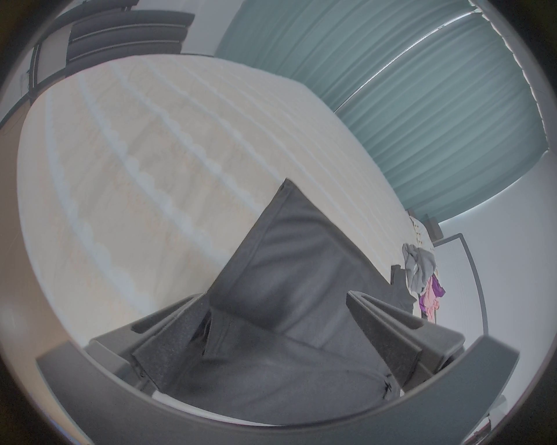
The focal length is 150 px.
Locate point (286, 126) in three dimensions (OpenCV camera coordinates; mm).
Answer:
(21, -237, 334)

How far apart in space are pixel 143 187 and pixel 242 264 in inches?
5.06

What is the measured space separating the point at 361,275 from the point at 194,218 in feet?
0.961

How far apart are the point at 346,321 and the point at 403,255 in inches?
21.40

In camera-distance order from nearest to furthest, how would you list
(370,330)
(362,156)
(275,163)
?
1. (370,330)
2. (275,163)
3. (362,156)

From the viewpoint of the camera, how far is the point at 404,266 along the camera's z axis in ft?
1.597

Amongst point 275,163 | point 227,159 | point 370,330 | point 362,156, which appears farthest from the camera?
point 362,156

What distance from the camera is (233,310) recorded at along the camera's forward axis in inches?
4.83

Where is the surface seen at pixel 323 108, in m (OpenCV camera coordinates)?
(0.282, -0.715, 0.786)

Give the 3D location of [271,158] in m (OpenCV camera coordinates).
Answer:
(-0.011, -0.109, 0.246)

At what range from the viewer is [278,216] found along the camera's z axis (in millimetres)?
199

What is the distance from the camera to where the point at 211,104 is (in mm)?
219

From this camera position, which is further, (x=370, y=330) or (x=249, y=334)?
(x=249, y=334)

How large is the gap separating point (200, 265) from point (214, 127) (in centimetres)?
20.4

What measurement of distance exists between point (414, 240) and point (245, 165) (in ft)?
4.185

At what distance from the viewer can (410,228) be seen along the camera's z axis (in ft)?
3.073

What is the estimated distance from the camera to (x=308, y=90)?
0.893 m

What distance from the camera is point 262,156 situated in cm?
23.5

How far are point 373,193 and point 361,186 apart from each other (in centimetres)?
12.3

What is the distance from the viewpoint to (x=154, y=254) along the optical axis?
10.5 centimetres

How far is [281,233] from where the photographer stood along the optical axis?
19.1 centimetres

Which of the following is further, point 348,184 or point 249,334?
point 348,184

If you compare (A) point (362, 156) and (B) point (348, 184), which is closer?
(B) point (348, 184)
